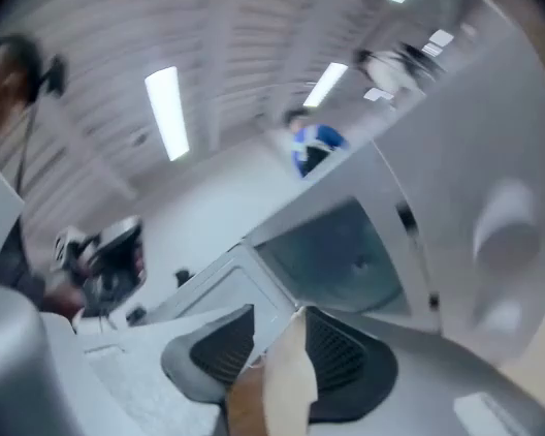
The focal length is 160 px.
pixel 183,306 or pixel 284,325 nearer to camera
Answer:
Out of pixel 183,306 and pixel 284,325, closest to the camera is pixel 183,306.
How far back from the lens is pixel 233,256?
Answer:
The depth of pixel 233,256 is 28.2 centimetres.
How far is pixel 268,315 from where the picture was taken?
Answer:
In camera coordinates, pixel 268,315 has a depth of 27.0 centimetres.
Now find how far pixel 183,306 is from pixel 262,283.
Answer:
A straight line from pixel 262,283 to pixel 183,306 would be 14.9 centimetres long.
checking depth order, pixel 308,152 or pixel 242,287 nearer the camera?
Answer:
From the camera's viewpoint, the closer of pixel 308,152 and pixel 242,287 is pixel 242,287.
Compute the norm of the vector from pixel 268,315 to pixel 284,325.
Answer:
The estimated distance from pixel 284,325 to pixel 268,315 is 4.3 centimetres.
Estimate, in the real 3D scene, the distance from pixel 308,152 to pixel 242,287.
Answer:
The direct distance between pixel 308,152 and pixel 242,287 works out to 106.7 centimetres.
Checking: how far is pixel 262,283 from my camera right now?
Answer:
The distance between the lens and pixel 262,283 is 28.6 centimetres.
